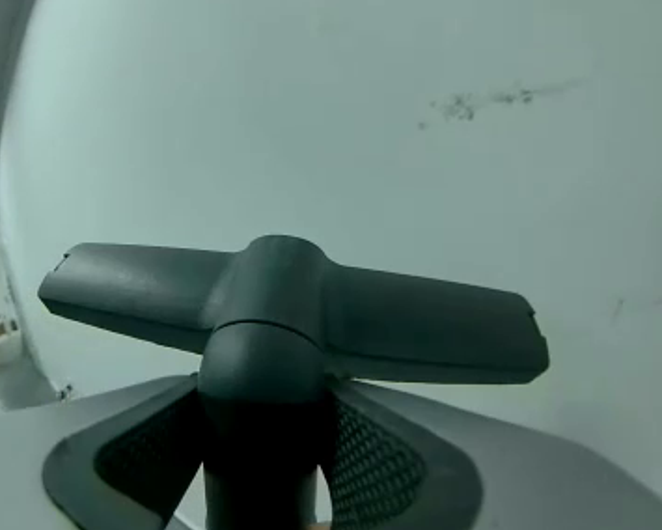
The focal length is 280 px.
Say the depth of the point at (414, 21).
0.159 metres
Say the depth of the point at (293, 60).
0.201 metres
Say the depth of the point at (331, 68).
0.192 metres
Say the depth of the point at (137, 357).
0.469 metres
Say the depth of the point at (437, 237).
0.202 metres
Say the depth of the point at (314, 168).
0.224 metres
